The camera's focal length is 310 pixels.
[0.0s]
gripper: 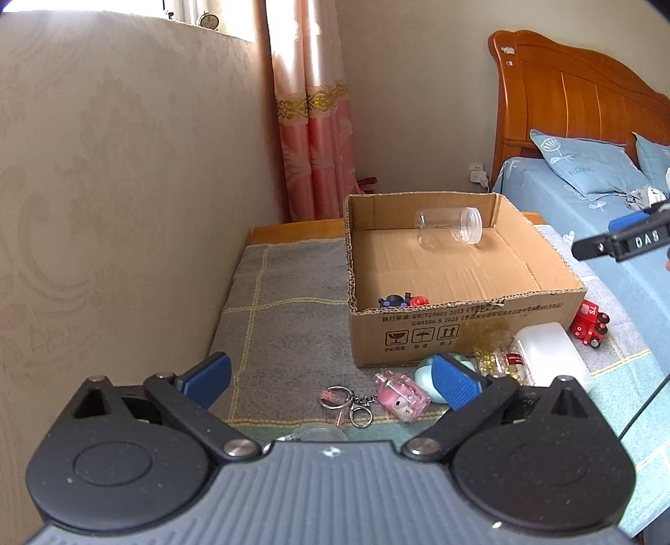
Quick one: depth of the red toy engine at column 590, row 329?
Estimated at 10.3 in.
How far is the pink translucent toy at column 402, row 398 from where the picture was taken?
Maybe 9.6 in.
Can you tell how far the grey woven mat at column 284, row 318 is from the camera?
14.0 in.
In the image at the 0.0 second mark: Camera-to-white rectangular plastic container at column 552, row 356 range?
It's about 9.2 in away.
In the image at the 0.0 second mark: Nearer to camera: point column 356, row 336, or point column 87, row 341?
Point column 87, row 341 is closer.
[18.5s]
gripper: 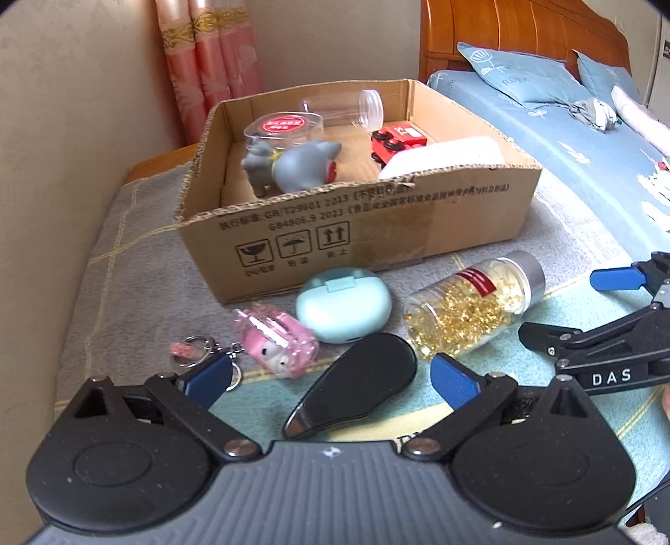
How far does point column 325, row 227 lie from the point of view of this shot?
Depth: 7.1 in.
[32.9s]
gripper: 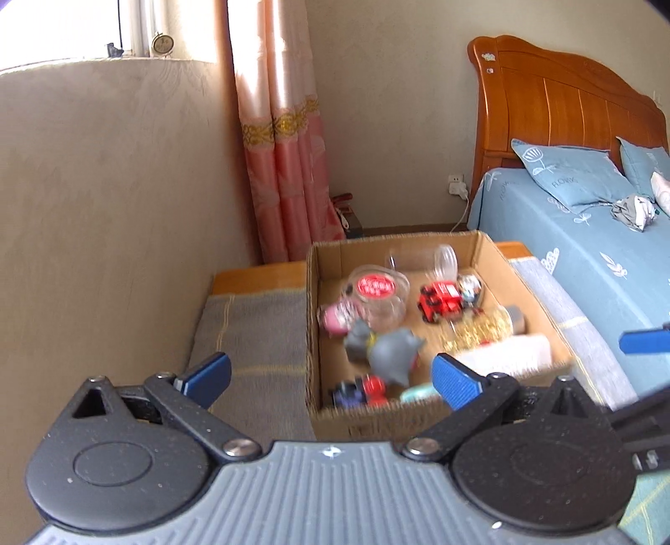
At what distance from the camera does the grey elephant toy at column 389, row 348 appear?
Looks like 11.3 in.
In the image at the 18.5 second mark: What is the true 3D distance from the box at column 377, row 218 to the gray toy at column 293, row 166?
About 3.4 in apart.
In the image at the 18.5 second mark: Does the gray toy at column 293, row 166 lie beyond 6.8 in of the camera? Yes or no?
yes
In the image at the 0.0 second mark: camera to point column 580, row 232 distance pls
28.4 in or so.
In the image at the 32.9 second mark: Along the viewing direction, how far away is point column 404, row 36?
It's roughly 38.5 in from the lens.
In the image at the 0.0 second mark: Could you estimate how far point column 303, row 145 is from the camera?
Around 27.5 in.
